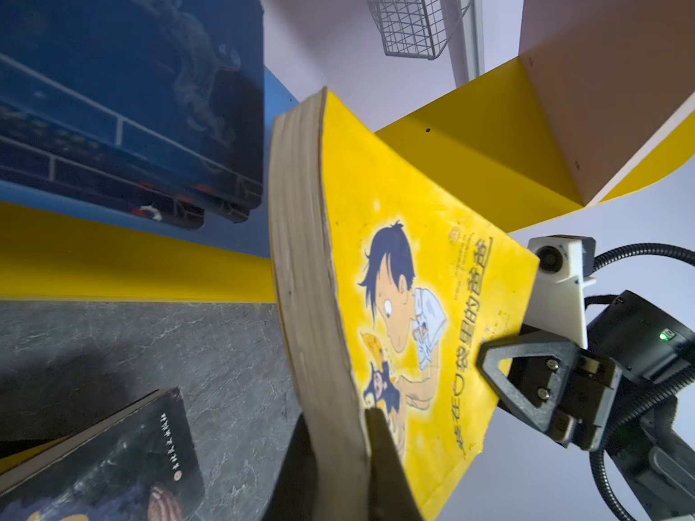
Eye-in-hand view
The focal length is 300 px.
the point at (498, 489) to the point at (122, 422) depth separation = 48.9 cm
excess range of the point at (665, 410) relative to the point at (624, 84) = 5.6 cm
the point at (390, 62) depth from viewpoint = 56.7 cm
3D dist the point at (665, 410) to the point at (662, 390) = 2.2 cm
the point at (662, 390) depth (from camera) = 26.5 cm
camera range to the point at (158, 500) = 18.6 cm
